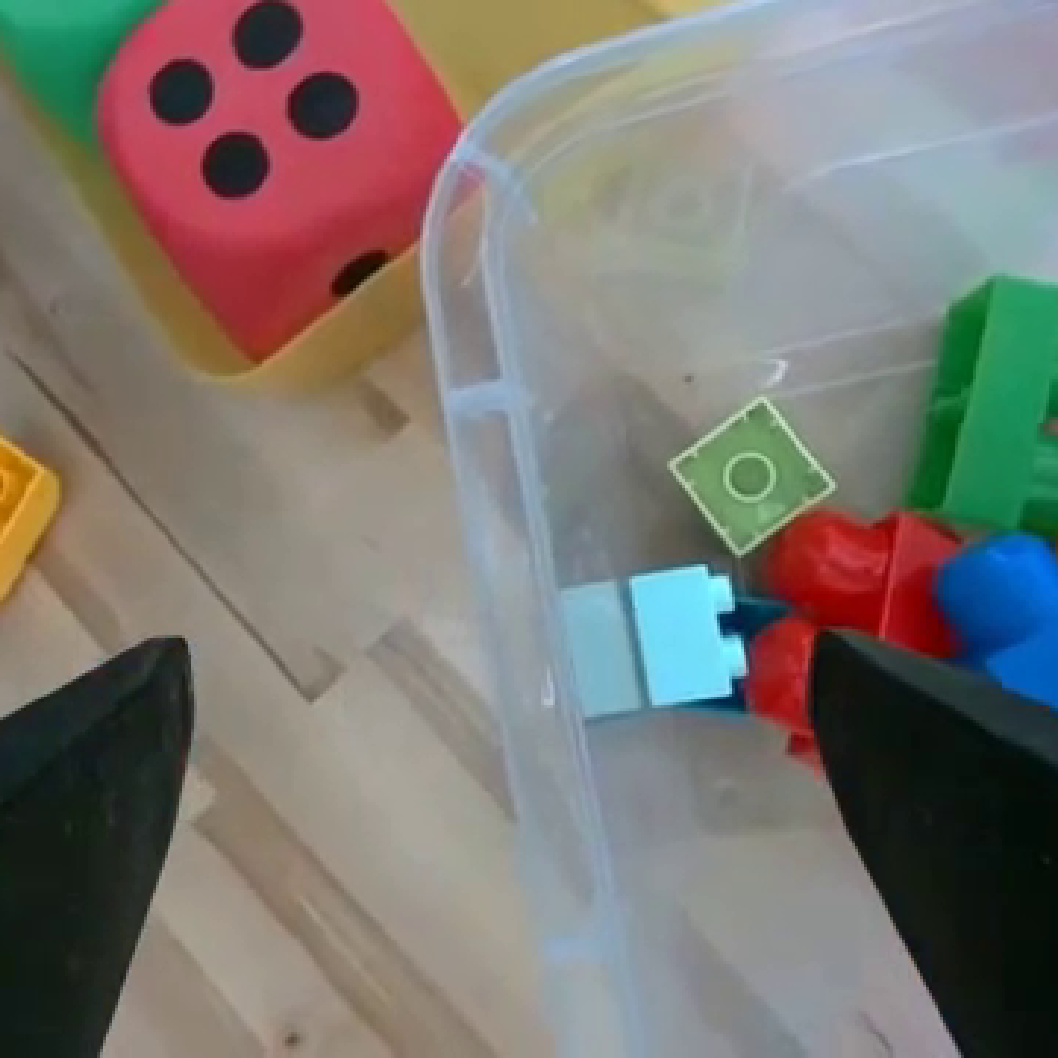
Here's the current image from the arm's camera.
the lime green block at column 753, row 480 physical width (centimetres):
3
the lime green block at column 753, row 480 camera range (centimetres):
26
